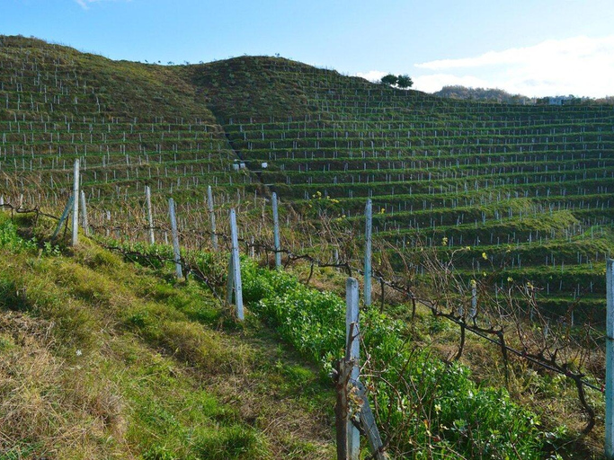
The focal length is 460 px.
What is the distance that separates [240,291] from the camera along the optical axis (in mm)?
6097

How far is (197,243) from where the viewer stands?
1338cm

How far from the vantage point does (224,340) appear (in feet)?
18.2

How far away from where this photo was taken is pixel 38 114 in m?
35.0

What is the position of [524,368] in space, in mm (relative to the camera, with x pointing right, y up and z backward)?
(2345, -1498, -4990)

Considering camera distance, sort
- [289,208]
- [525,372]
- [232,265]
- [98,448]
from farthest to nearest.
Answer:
[289,208] → [232,265] → [525,372] → [98,448]

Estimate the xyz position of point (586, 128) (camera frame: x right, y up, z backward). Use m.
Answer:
(25.59, 9.27, -42.49)

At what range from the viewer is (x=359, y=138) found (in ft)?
131

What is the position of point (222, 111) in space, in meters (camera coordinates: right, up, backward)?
(-8.32, 11.63, -44.71)

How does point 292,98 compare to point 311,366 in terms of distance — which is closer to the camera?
point 311,366

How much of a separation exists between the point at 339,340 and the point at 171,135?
117 feet

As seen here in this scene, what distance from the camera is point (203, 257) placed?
7.93 metres

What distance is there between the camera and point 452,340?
19.6ft

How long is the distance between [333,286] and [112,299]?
391 cm

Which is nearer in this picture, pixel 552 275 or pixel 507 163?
pixel 552 275

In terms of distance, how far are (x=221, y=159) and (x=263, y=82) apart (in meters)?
20.9

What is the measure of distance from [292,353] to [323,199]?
2561cm

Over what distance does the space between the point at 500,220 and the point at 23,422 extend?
1194 inches

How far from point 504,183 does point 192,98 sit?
31236 mm

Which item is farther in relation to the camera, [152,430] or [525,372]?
[525,372]

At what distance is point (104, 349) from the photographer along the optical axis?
15.1ft

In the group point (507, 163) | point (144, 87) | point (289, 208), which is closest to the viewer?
point (289, 208)

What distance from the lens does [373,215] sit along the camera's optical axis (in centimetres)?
2720
